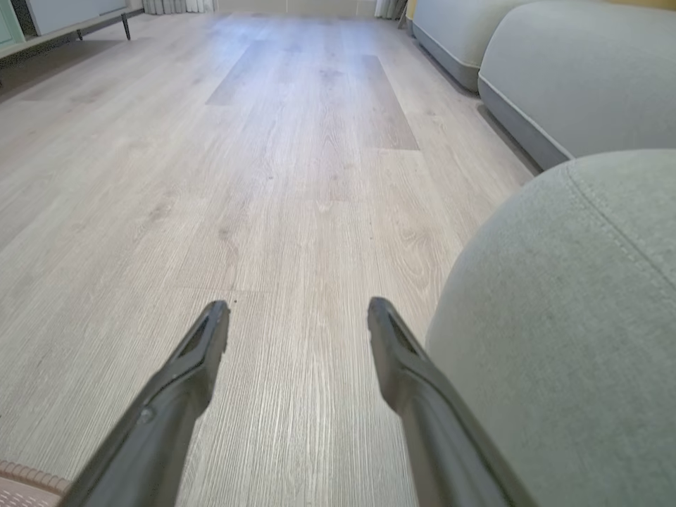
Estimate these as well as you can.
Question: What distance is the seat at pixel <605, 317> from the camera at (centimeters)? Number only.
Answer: 19.0

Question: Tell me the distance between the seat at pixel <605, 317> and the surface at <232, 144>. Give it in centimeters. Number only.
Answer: 101.0

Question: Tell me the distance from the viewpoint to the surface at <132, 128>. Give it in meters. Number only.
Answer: 1.048

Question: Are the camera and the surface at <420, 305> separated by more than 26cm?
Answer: Yes.

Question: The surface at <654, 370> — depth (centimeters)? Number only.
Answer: 16.2

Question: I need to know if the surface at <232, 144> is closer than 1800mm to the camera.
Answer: Yes.

